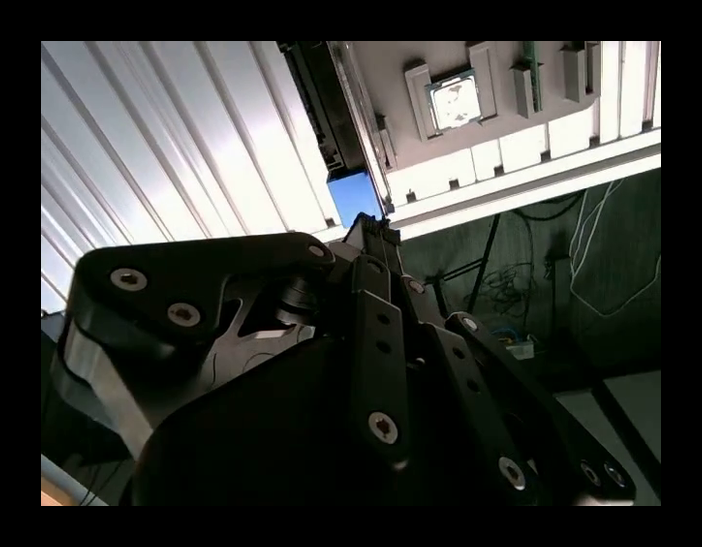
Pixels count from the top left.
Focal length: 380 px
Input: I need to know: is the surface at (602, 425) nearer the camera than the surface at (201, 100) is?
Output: No.
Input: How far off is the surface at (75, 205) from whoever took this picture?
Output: About 0.365 metres.
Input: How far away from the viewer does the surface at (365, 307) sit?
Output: About 0.094 metres.
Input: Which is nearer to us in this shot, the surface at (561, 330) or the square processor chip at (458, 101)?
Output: The square processor chip at (458, 101).
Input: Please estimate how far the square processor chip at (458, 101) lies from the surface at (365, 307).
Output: About 0.250 metres.
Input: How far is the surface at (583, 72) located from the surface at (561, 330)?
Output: About 1.491 metres.
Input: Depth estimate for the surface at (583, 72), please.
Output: About 0.265 metres.
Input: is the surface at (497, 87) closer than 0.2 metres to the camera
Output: No.
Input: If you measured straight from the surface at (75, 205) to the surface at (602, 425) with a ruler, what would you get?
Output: About 1.971 metres.
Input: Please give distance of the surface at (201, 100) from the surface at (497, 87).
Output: About 0.234 metres.
